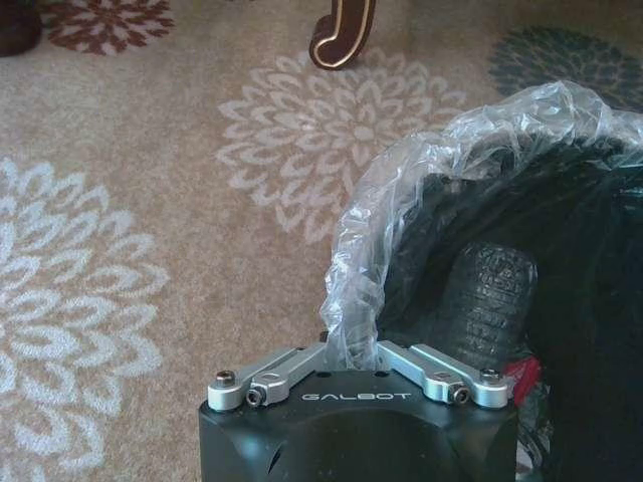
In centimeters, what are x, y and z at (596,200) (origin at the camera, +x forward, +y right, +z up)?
(21.5, 15.0, 2.5)

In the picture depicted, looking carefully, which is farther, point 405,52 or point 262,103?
point 405,52

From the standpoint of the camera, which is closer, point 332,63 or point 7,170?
point 7,170

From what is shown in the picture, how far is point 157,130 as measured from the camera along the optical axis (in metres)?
0.596

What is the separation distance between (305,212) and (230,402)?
0.444 metres

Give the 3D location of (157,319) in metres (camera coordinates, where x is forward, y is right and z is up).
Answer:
(0.459, -0.193, -0.085)

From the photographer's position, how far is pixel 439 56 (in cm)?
76.7

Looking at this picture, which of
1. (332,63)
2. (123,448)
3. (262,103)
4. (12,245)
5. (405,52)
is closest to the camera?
(123,448)

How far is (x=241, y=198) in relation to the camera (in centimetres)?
55.4

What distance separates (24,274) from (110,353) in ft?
0.492

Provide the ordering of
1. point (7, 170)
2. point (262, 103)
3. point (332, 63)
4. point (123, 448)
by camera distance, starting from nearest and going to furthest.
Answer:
point (123, 448), point (7, 170), point (262, 103), point (332, 63)

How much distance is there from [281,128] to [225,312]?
314 millimetres

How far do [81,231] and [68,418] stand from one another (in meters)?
0.225

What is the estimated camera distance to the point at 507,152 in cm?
18.4

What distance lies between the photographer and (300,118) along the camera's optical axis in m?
0.641

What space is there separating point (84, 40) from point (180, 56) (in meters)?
0.163

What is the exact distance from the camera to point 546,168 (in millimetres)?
198

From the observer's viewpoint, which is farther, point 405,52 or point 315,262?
point 405,52

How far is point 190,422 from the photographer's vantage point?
41.2cm

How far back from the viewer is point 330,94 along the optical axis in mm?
677

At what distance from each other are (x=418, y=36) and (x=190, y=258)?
0.638 m

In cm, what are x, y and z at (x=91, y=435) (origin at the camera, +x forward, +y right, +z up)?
(39.6, -23.4, -19.1)

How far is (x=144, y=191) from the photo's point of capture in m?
0.541
